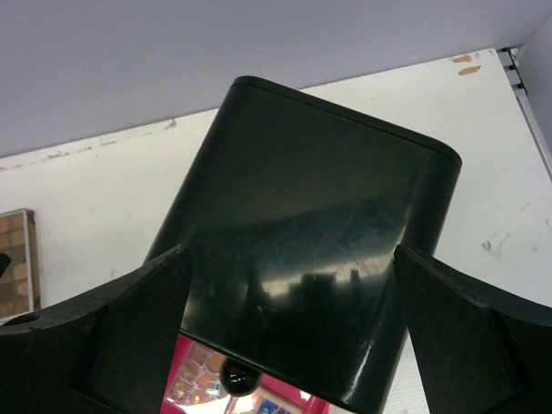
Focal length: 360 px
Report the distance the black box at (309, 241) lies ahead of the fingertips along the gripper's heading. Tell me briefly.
The approach depth from the fingertips to the black box at (309, 241) is about 2 inches.
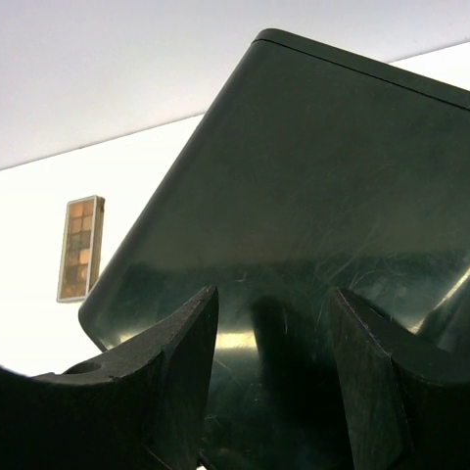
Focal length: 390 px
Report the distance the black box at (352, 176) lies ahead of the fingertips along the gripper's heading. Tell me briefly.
The approach depth from the fingertips to the black box at (352, 176) is about 2 inches.
